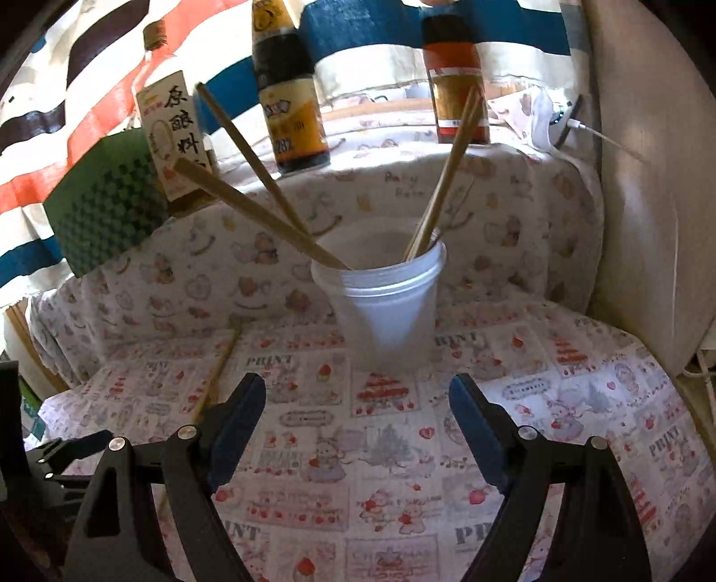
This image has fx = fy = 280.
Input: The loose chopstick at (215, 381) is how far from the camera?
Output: Roughly 24.4 cm.
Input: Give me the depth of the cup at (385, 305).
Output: Roughly 17.0 cm.
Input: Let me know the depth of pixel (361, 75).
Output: Roughly 17.1 cm.
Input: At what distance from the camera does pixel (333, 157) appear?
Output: Roughly 27.7 cm.
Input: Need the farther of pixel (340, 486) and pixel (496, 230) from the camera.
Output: Pixel (496, 230).
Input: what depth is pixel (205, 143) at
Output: Roughly 21.9 cm.
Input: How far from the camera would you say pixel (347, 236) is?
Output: Roughly 22.2 cm.
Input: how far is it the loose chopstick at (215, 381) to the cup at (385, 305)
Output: Roughly 19.4 cm.
